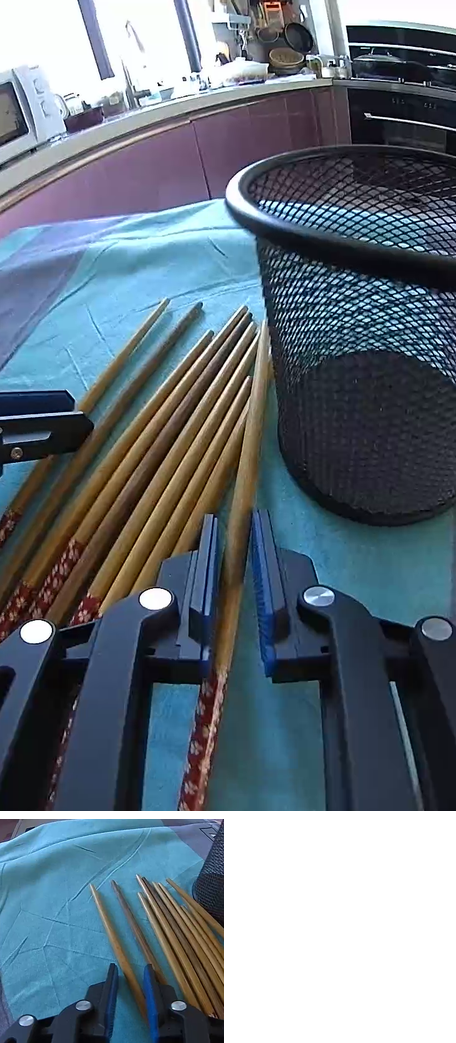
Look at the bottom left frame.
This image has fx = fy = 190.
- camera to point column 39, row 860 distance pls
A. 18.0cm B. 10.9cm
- A
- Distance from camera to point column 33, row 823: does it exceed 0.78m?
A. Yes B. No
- A
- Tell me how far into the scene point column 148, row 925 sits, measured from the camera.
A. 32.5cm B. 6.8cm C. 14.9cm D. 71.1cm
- C
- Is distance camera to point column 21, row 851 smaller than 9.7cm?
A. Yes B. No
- B
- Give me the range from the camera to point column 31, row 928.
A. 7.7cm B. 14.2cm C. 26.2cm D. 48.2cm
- B
